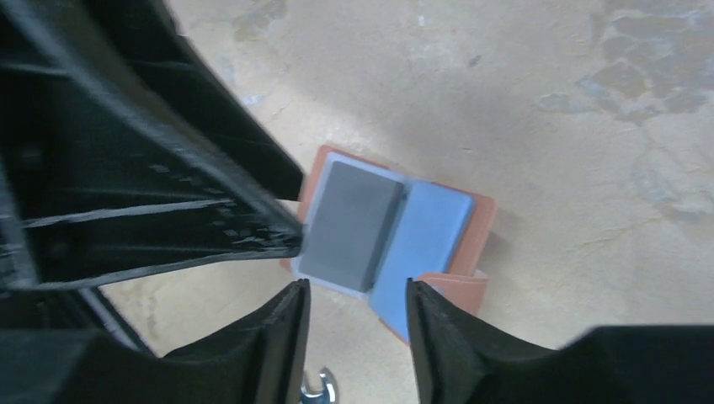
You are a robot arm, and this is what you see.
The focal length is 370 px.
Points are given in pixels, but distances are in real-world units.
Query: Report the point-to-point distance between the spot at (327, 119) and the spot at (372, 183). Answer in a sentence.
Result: I'd say 3 in.
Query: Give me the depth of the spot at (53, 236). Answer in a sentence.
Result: The depth is 4 in.
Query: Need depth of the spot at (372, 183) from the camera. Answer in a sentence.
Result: I'd say 11 in.
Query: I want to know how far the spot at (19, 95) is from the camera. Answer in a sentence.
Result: I'd say 3 in.
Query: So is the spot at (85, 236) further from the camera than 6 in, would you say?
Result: nope
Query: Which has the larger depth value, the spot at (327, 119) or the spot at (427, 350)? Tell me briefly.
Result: the spot at (327, 119)
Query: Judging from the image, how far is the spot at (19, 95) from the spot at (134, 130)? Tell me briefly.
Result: Around 1 in.
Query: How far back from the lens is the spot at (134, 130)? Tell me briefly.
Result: Roughly 4 in.
